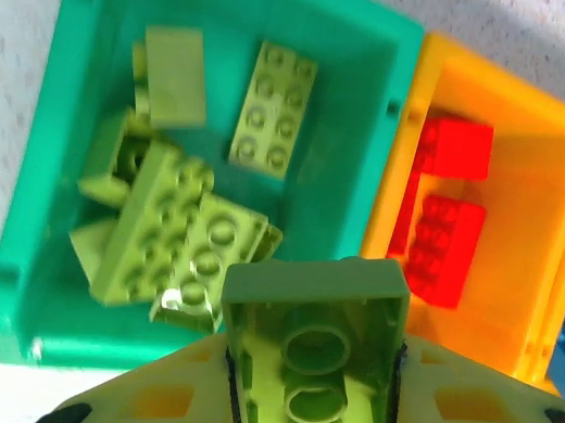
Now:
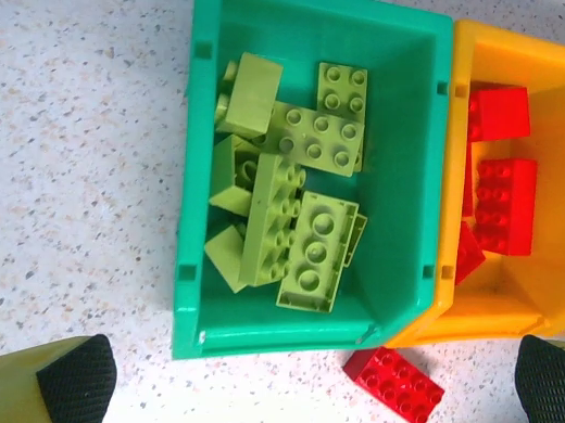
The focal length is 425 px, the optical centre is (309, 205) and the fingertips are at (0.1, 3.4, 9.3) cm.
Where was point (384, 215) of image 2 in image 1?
[303, 234]
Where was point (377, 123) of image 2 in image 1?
[316, 128]
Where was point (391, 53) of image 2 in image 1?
[347, 52]
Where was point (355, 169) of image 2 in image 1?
[284, 176]
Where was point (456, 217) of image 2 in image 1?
[380, 254]
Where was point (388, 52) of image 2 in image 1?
[344, 50]
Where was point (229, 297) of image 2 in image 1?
[91, 300]
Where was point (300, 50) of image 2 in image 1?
[242, 19]
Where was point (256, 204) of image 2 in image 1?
[132, 204]
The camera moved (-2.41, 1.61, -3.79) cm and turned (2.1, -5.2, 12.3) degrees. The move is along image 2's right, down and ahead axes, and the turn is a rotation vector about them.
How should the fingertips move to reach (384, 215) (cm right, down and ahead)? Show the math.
Match in image 1: (303, 234)
Lens distortion: small
Without the rotation = (303, 234) rotated by (-2.1, 5.2, -12.3) degrees = (349, 246)
Parallax in x = 349 - 384 = -35 px
Pixels from centre = 349 - 309 = 40 px
Depth = (focal length × move right - pixels from centre × move ahead) / parallax = (425 × (-2.41) - 40 × (-3.79)) / (-35) = (-1024.25 - (-151.6)) / (-35) = -872.65 / (-35) = 24.9 cm
Right of the camera = (x - centre x) × depth / focal length = (384 - 309) × 24.9 / 425 = 4.4 cm
Down from the camera = (y - centre y) × depth / focal length = (215 - 205) × 24.9 / 425 = 0.6 cm
From the fingertips = (right, down, depth) - fingertips = (4.4, 0.6, 24.9) - (0.1, 3.4, 9.3) = (4.3, -2.8, 15.6) cm
Between the fingers? no
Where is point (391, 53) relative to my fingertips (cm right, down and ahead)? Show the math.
Match in image 1: (347, 52)
Lens distortion: small
Without the rotation = (347, 52) rotated by (-2.1, 5.2, -12.3) degrees = (353, 59)
Parallax in x = 353 - 391 = -38 px
Pixels from centre = 353 - 309 = 44 px
Depth = (focal length × move right - pixels from centre × move ahead) / parallax = (425 × (-2.41) - 44 × (-3.79)) / (-38) = (-1024.25 - (-166.76)) / (-38) = -857.49 / (-38) = 22.6 cm
Right of the camera = (x - centre x) × depth / focal length = (391 - 309) × 22.6 / 425 = 4.4 cm
Down from the camera = (y - centre y) × depth / focal length = (53 - 205) × 22.6 / 425 = -8.1 cm
From the fingertips = (right, down, depth) - fingertips = (4.4, -8.1, 22.6) - (0.1, 3.4, 9.3) = (4.3, -11.5, 13.3) cm
Between the fingers? no
